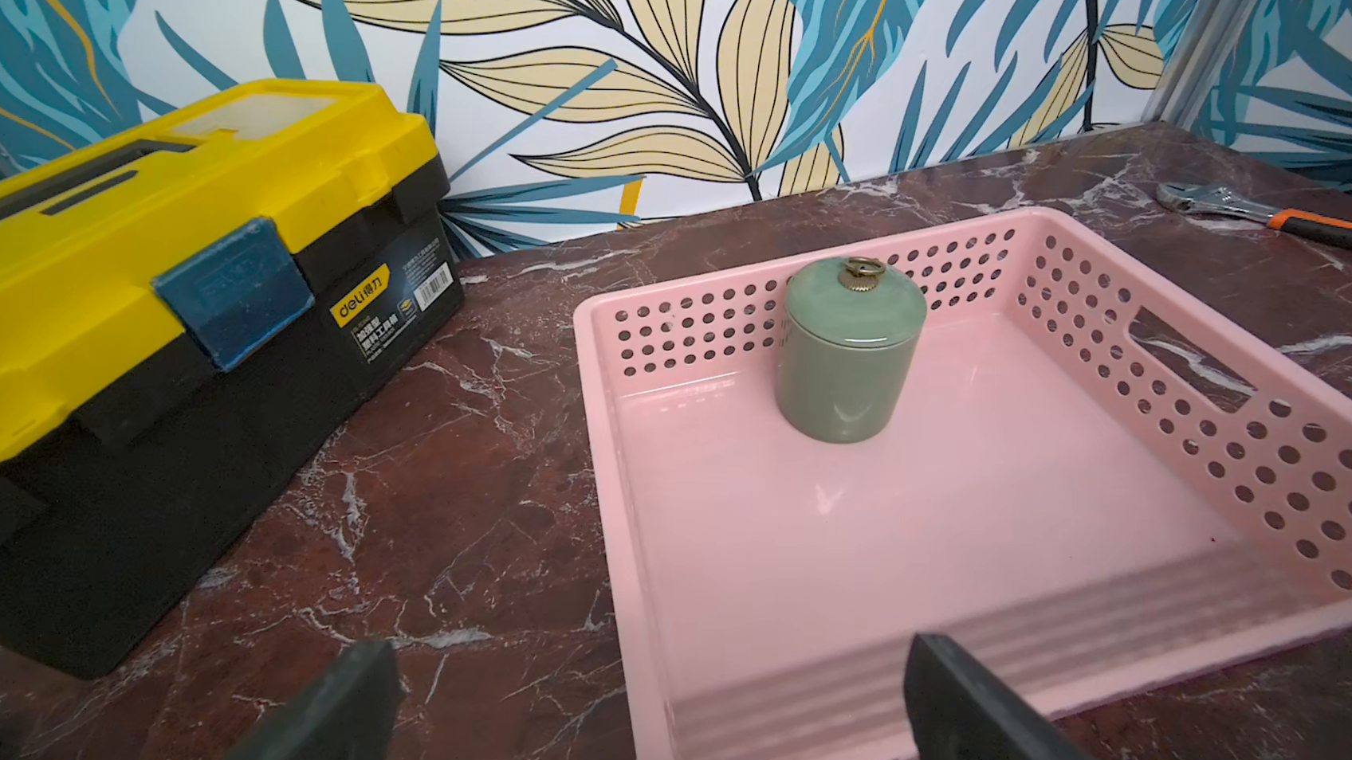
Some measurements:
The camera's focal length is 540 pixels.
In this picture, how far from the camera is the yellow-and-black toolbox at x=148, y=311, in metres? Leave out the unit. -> 0.26
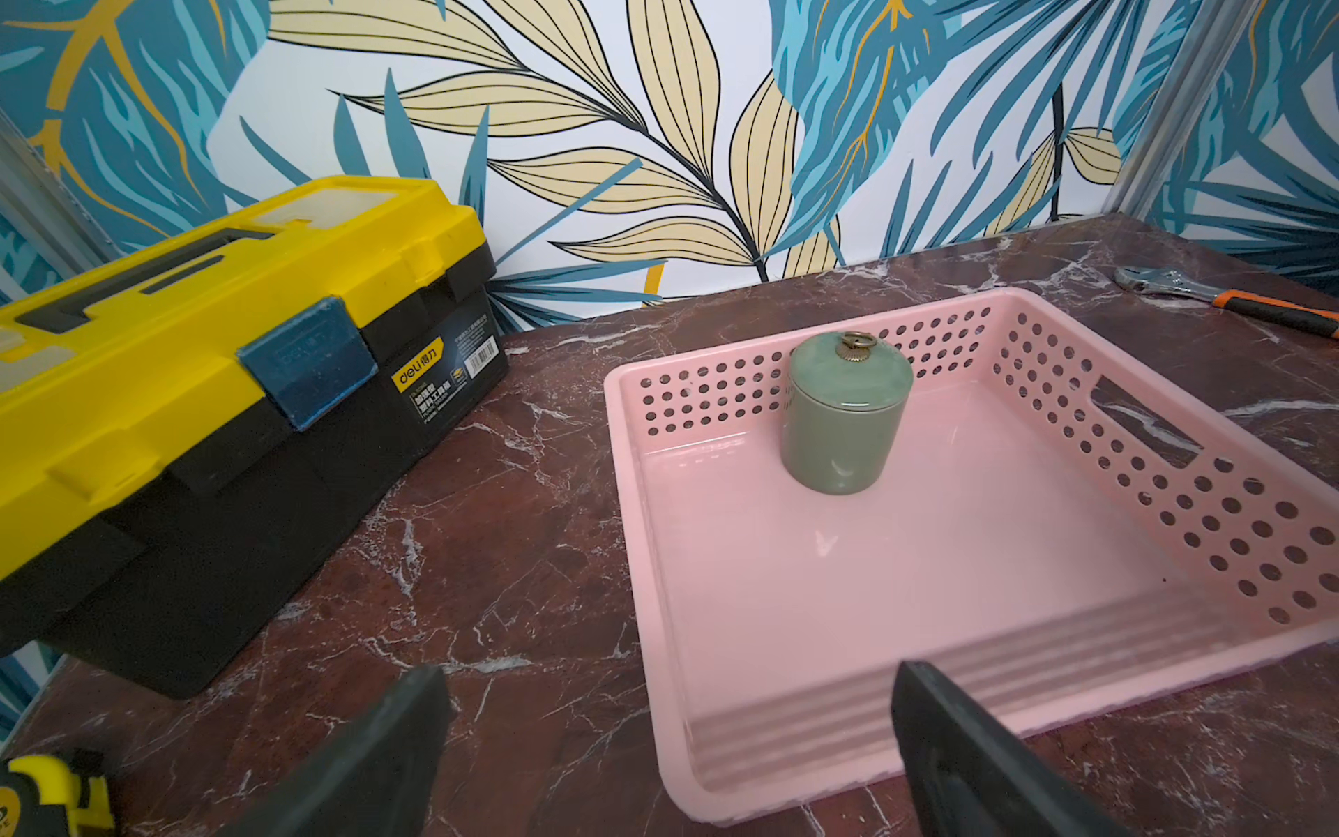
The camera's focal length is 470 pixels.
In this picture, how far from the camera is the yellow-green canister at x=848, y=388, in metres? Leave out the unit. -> 0.30
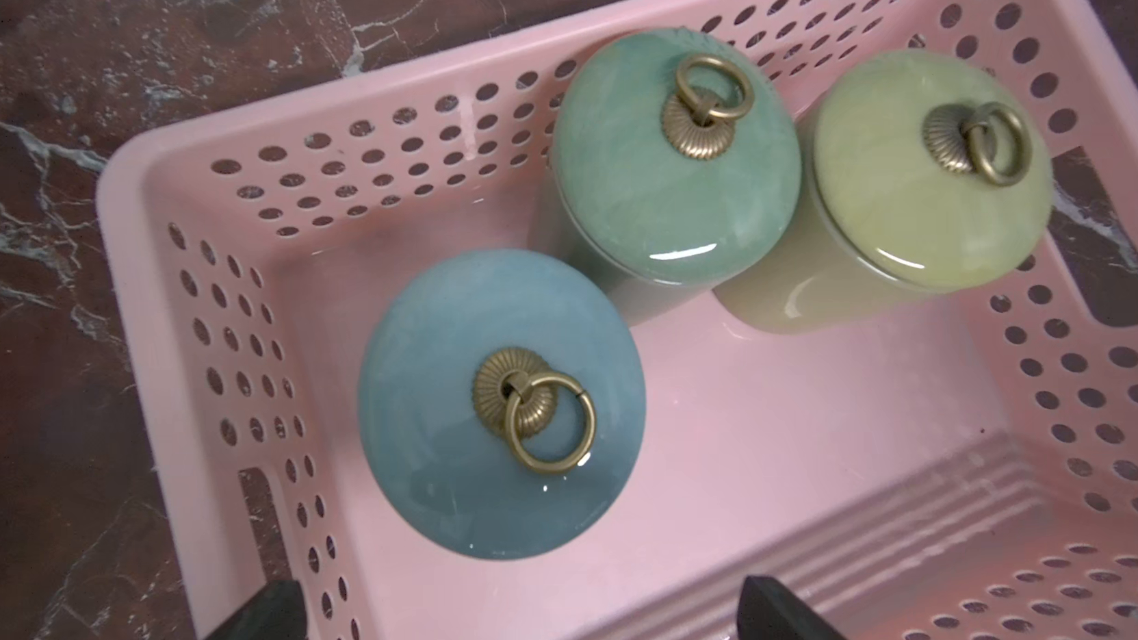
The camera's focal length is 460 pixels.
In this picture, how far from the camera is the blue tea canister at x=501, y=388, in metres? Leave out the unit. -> 0.11
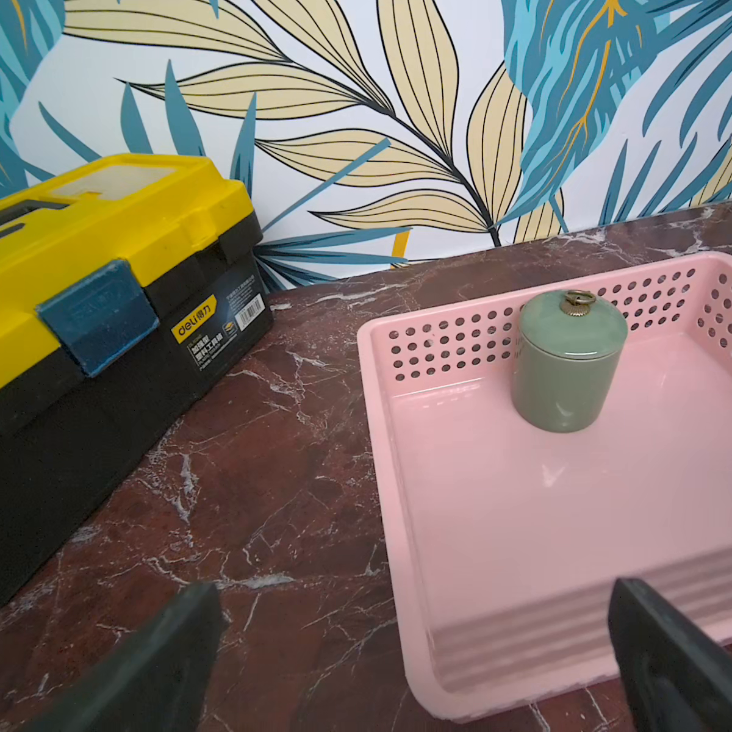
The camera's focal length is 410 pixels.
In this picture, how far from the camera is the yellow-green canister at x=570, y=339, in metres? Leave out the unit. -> 0.30
